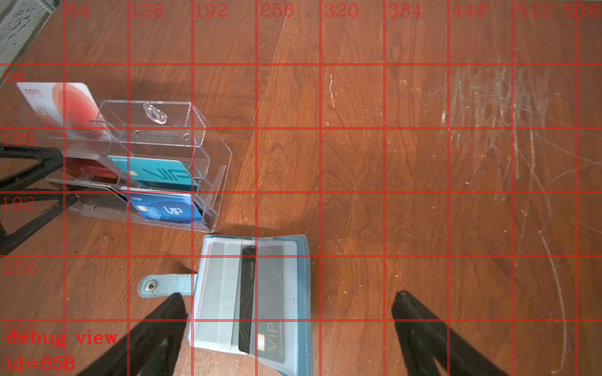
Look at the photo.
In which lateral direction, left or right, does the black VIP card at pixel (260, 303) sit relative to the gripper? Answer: left
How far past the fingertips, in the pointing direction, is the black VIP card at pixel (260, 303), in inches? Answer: 2.6
